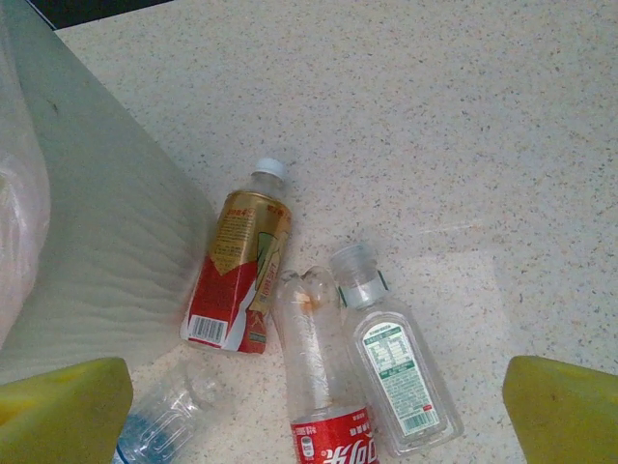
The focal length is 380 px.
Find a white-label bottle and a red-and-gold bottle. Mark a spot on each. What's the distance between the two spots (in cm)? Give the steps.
White-label bottle: pixel (391, 362), depth ≈ 27.6 cm
Red-and-gold bottle: pixel (237, 280), depth ≈ 30.6 cm
Gap across the image ≈ 13.2 cm
Depth gap = 30.6 - 27.6 = 3.0 cm
Total distance = sqrt(gap across the image^2 + depth gap^2) = sqrt(13.2^2 + 3.0^2) = 13.5 cm
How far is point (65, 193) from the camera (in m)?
0.180
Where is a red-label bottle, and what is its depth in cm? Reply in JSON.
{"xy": [307, 333], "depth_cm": 30.6}
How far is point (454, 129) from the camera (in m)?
0.383
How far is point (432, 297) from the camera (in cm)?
34.1
